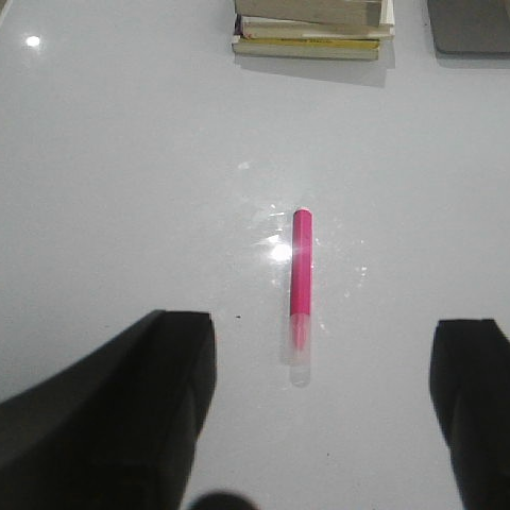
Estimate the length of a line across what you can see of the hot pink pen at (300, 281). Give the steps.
True size ≈ 12.8 cm
Edge pixels: (299, 365), (302, 208)
Size in pixels = √((302 − 299)² + (365 − 208)²) = 157 px
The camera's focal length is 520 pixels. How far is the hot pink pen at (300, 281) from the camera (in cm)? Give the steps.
Distance from the camera = focal length × true size / size in pixels = 520 × 12.8 / 157 = 42.4 cm
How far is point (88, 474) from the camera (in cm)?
7.5
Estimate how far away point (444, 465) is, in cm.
34.3
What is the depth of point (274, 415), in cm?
35.8
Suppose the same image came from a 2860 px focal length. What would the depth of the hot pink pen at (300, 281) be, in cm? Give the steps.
Distance from the camera = focal length × true size / size in pixels = 2860 × 12.8 / 157 = 233.2 cm
